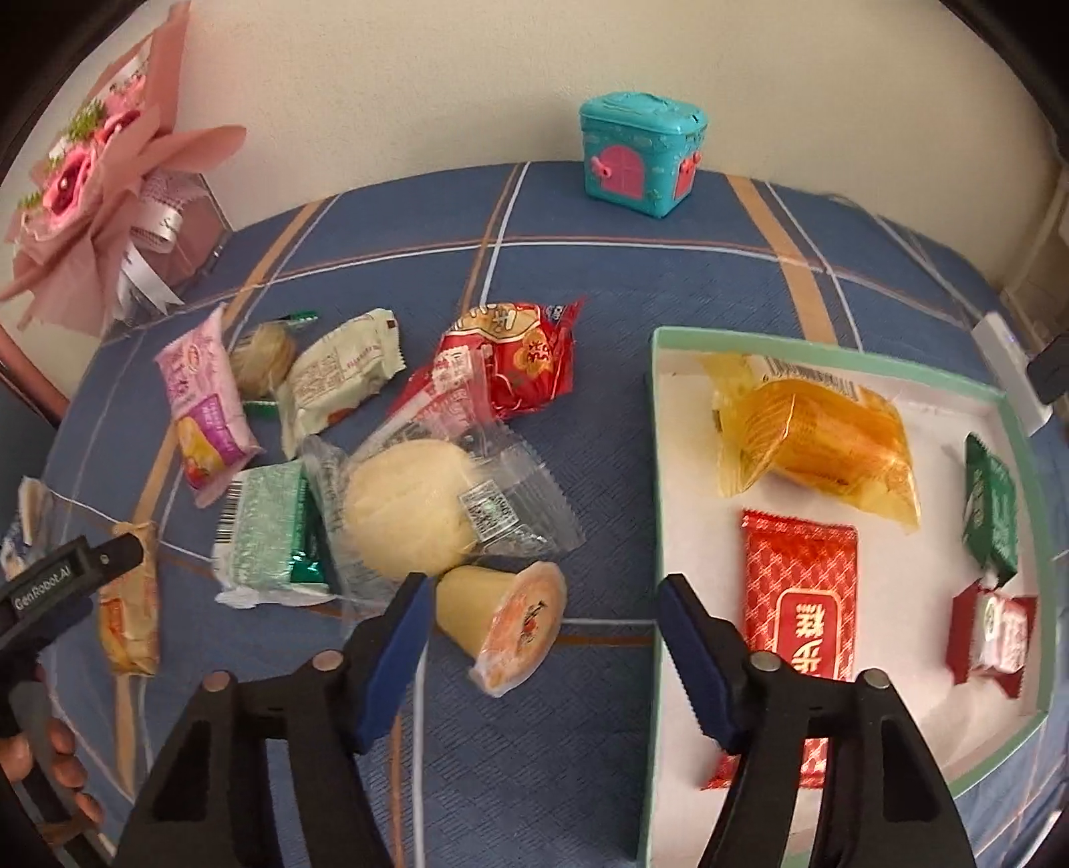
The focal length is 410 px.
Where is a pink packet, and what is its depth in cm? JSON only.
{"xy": [217, 444], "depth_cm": 16.5}
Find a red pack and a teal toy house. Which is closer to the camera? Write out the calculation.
Red pack: pixel (525, 342), depth ≈ 15.1 cm
Teal toy house: pixel (640, 139), depth ≈ 19.6 cm
Compare the depths: 15.1 < 19.6
Closer: red pack
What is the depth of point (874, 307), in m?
0.203
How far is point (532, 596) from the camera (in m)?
0.127
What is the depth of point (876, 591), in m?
0.136
